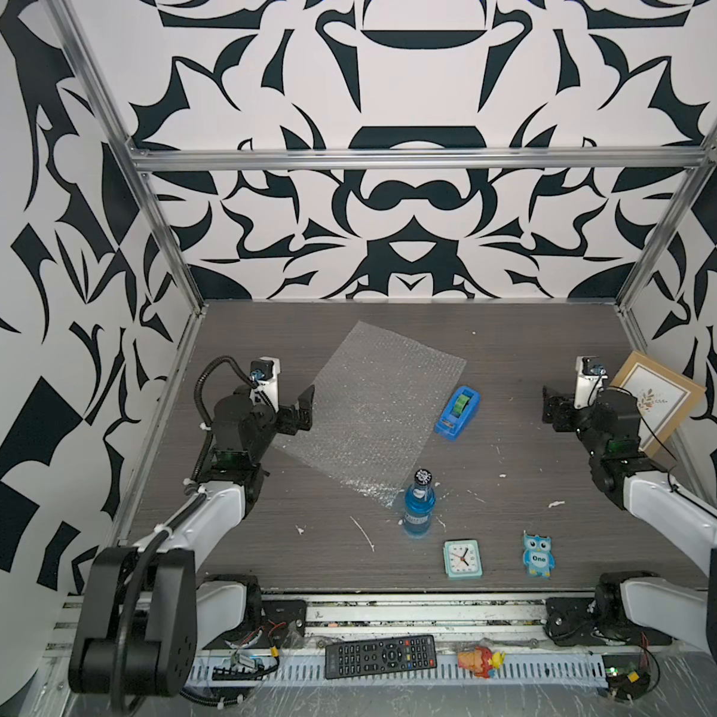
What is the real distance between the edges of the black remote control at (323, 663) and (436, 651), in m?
0.18
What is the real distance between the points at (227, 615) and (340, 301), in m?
0.82
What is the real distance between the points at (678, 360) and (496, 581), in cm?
65.0
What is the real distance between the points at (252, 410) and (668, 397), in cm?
78.4
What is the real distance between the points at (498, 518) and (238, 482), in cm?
50.7
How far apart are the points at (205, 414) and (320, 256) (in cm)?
62.1
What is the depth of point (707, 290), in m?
0.96
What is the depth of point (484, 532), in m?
0.86
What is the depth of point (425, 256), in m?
1.16
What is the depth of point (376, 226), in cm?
109.3
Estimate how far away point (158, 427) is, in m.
1.04
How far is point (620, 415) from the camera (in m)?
0.66
